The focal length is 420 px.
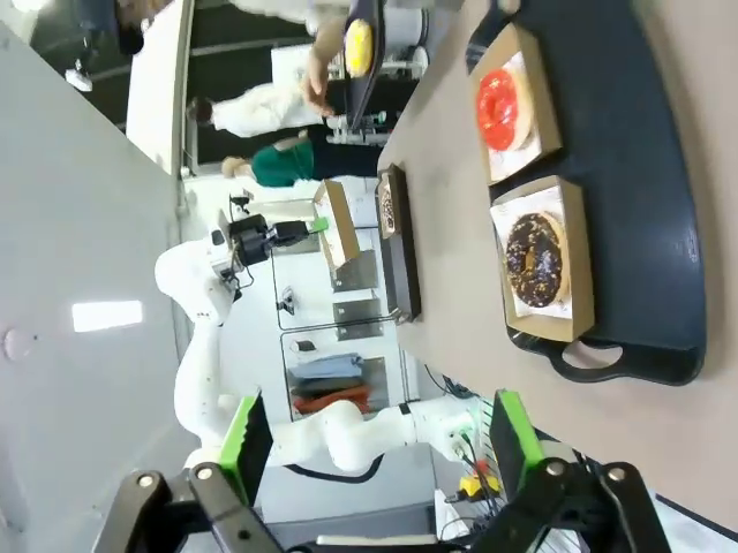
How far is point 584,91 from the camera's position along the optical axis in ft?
1.002

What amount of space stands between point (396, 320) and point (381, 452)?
1.184ft

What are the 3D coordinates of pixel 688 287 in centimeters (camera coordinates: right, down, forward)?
(21.3, 0.1, 22.7)

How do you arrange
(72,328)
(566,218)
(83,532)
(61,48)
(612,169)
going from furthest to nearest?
1. (61,48)
2. (72,328)
3. (83,532)
4. (566,218)
5. (612,169)

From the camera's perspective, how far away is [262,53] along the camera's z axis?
13.181 feet

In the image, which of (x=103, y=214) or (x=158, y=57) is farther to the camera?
(x=158, y=57)

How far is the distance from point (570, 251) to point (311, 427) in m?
0.875

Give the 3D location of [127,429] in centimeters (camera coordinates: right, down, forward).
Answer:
(-170.9, 99.1, 242.8)

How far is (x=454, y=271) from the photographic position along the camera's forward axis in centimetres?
70.7

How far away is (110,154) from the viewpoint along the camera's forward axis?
2.656 metres

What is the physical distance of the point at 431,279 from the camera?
2.771ft

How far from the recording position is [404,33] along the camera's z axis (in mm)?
2899

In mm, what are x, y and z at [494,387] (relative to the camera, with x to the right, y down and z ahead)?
(175, 149, 583)

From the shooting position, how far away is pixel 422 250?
0.886 metres

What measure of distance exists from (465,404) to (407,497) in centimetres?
380.5

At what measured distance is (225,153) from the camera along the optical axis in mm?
4216

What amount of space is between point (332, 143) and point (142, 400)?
2421 millimetres

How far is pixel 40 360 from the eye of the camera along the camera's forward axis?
165.9 centimetres

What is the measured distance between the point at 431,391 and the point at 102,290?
3234 millimetres

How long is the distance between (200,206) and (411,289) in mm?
3864

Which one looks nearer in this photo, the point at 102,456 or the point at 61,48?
the point at 102,456

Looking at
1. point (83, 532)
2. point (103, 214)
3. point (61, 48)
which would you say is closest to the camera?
point (83, 532)

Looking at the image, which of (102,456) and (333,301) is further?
(333,301)
